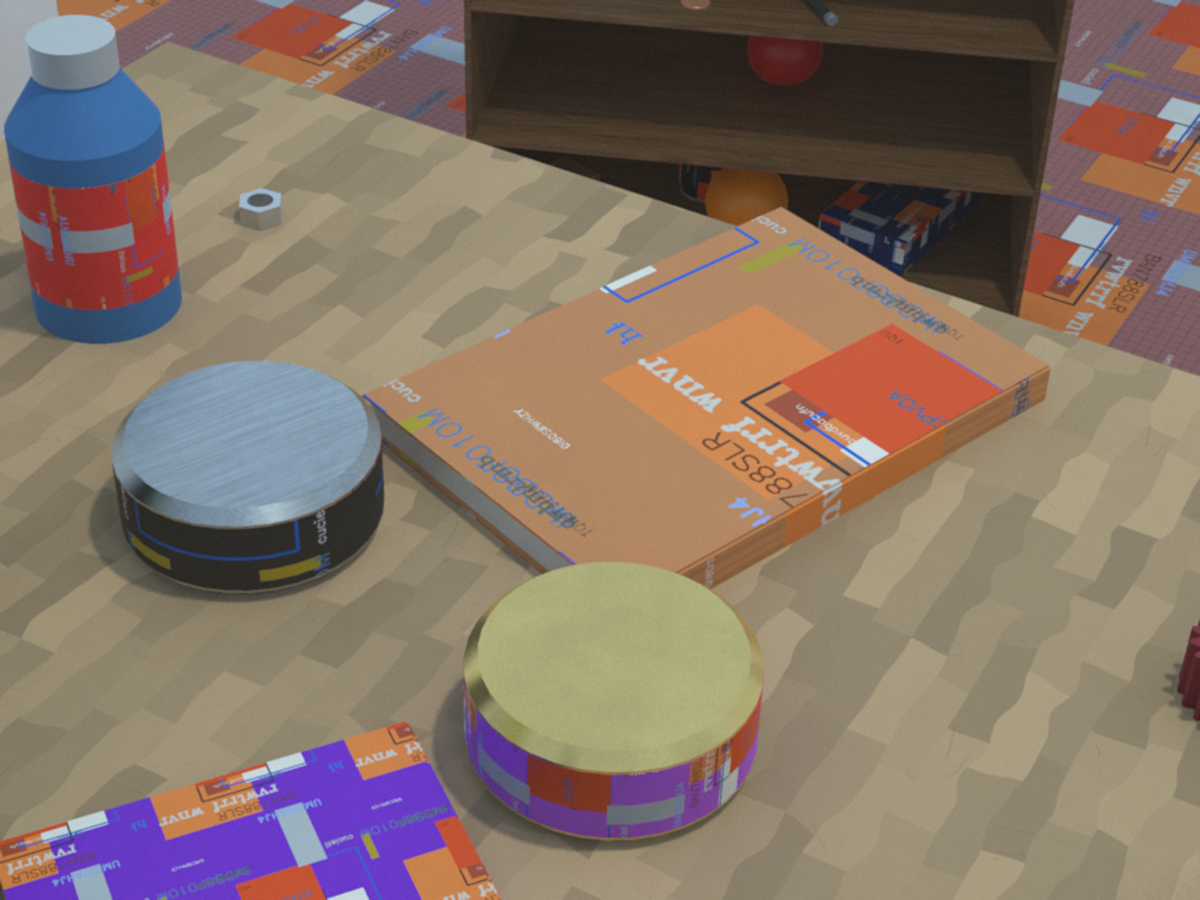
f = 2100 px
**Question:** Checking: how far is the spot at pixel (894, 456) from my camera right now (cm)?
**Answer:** Around 69.9 cm.

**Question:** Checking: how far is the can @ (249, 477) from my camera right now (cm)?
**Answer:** Around 64.8 cm.

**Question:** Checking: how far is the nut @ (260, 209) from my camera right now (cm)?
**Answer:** Around 82.2 cm.

